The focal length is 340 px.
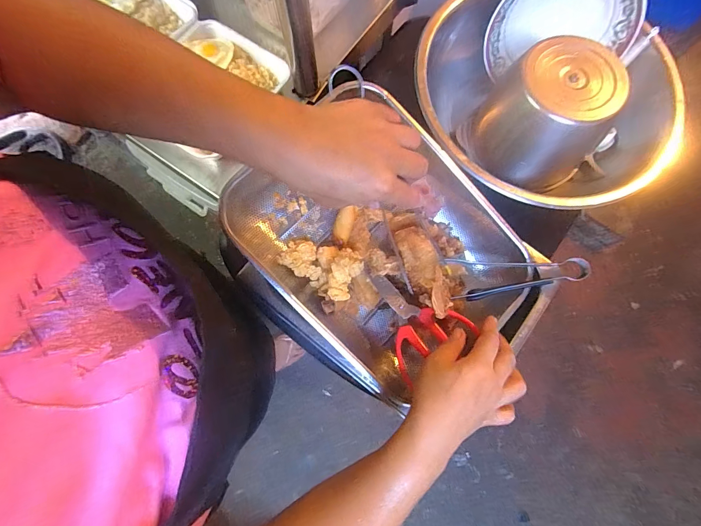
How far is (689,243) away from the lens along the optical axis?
49.35 inches

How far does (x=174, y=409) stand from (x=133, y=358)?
0.040m

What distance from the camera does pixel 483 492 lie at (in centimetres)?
106.7

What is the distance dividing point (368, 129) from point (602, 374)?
1.283m

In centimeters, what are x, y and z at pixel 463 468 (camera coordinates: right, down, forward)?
(35.9, 65.0, 107.6)

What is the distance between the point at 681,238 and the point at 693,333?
34.2 cm

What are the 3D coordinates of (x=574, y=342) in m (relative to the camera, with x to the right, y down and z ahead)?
(0.757, 0.268, 1.150)

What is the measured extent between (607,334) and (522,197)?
42.24 inches

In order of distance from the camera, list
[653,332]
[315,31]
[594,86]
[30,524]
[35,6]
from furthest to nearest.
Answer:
[653,332]
[315,31]
[594,86]
[35,6]
[30,524]

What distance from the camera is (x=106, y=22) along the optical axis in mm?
217

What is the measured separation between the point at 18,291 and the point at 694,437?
65.92 inches

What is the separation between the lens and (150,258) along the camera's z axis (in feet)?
0.795

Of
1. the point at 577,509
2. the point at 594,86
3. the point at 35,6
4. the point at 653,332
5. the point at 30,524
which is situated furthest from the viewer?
the point at 653,332

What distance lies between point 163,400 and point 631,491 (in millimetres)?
1444

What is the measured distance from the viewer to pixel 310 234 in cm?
43.5

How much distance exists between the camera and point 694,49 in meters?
1.206

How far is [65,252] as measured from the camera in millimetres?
195

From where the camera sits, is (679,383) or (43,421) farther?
(679,383)

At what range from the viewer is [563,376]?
3.742ft

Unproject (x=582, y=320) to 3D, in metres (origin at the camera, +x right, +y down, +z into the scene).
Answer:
(0.809, 0.199, 1.186)

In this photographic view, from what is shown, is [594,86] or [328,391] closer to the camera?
[594,86]

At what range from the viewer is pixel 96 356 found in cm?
19.3
